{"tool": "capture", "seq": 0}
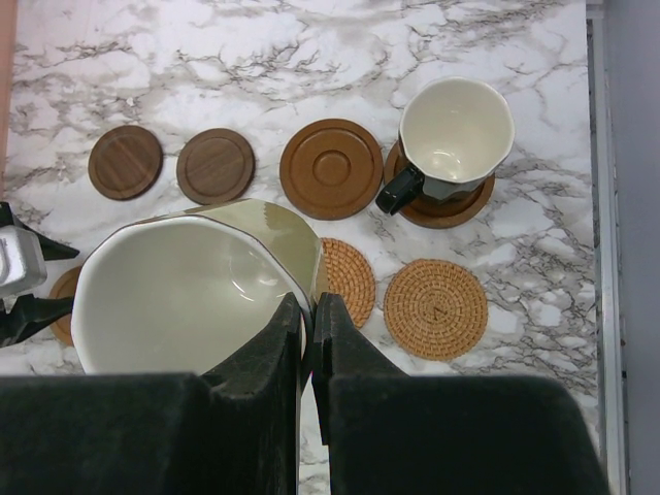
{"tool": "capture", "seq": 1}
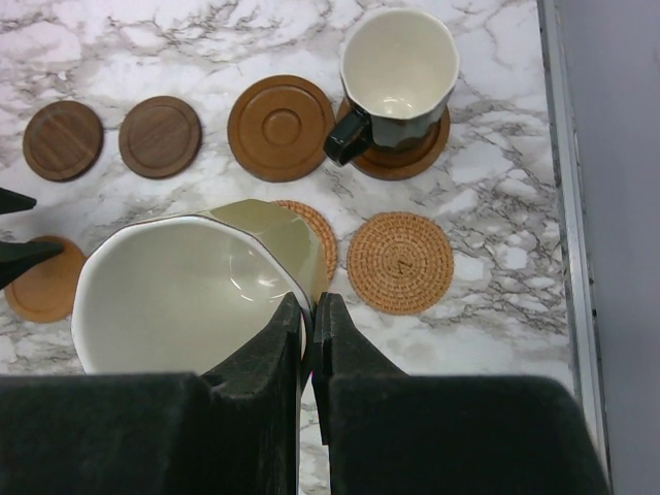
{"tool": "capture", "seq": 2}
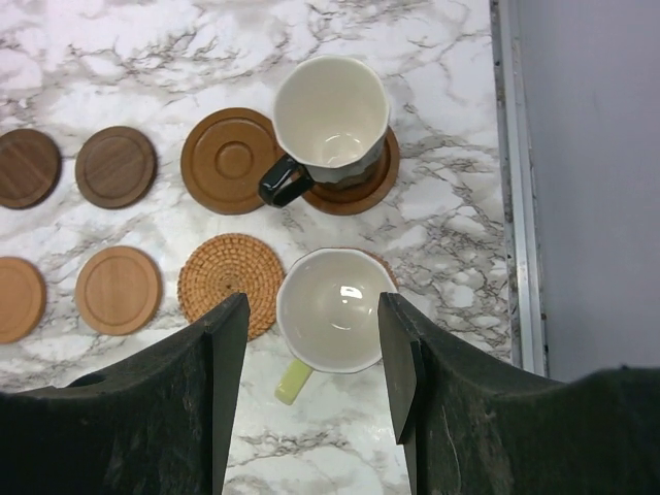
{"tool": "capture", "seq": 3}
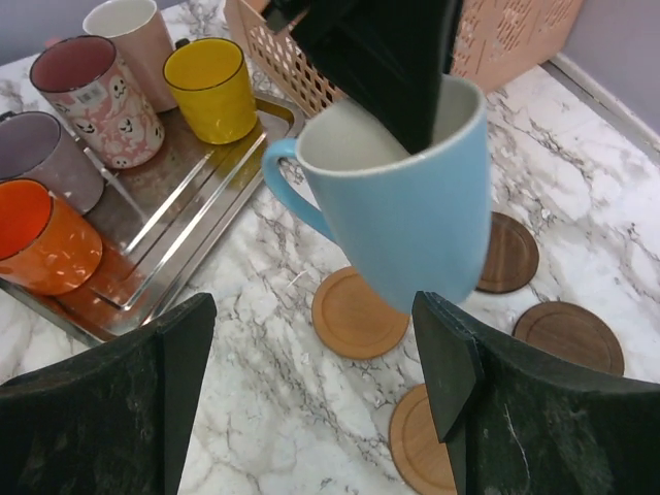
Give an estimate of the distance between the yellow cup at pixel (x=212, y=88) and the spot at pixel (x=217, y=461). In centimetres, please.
35.0 cm
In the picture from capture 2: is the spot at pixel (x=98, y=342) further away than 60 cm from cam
No
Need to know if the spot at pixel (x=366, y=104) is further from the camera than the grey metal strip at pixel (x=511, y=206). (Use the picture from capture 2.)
No
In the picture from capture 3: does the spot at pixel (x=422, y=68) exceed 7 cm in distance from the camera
Yes
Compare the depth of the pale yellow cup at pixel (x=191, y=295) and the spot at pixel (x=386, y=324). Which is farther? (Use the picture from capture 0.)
The spot at pixel (x=386, y=324)
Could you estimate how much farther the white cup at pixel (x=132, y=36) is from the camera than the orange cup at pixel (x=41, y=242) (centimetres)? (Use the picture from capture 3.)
8.0 cm
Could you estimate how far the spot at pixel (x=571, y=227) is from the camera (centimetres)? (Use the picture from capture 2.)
35.4 cm
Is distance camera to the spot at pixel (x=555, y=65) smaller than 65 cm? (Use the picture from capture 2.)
Yes
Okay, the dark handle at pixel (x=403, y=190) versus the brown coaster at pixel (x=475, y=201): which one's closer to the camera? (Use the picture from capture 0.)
The dark handle
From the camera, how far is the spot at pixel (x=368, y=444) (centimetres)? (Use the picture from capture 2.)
37.0 cm
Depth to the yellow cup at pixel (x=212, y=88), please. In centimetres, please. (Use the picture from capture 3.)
41.5 cm
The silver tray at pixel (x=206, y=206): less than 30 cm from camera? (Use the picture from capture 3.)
No
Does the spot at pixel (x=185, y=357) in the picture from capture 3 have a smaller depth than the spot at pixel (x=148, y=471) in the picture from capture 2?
No
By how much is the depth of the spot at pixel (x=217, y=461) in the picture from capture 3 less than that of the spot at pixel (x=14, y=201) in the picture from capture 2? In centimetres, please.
10.1 cm
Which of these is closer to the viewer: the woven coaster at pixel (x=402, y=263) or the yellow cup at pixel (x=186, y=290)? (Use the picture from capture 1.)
The yellow cup
